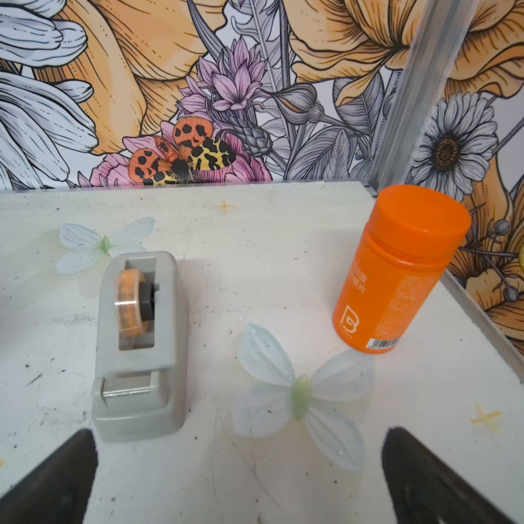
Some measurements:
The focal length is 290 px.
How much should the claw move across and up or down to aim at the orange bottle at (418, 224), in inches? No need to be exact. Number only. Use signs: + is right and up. (4, 2)
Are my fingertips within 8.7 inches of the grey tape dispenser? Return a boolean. true
